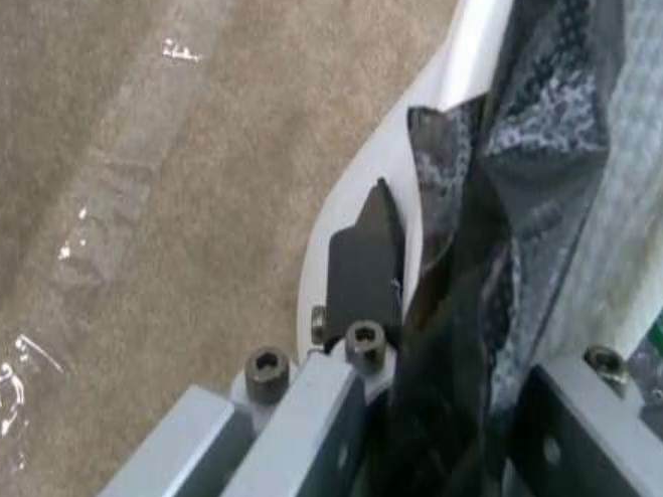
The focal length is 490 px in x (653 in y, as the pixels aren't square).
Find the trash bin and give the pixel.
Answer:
[476,40]

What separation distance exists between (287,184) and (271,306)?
11.3 centimetres

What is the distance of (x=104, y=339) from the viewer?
458mm

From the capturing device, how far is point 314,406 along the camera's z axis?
0.081 metres

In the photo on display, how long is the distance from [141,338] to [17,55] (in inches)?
9.71

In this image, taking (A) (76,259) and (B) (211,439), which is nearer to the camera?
(B) (211,439)

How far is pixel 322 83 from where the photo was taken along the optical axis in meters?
0.637

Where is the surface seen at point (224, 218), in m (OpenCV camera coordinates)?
(-0.113, -0.024, 0.534)

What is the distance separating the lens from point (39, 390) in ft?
1.407

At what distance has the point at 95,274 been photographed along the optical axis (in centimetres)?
47.0

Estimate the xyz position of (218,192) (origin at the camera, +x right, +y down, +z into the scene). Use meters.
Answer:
(-0.121, -0.046, 0.538)

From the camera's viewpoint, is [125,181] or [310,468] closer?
[310,468]

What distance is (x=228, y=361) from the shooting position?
19.43 inches

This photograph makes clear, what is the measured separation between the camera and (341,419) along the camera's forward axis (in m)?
0.082

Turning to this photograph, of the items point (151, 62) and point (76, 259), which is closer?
point (76, 259)

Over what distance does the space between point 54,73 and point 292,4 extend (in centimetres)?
29.5

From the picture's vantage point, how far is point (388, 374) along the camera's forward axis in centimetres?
9.5

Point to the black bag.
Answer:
[517, 162]

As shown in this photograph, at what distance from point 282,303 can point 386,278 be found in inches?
17.01
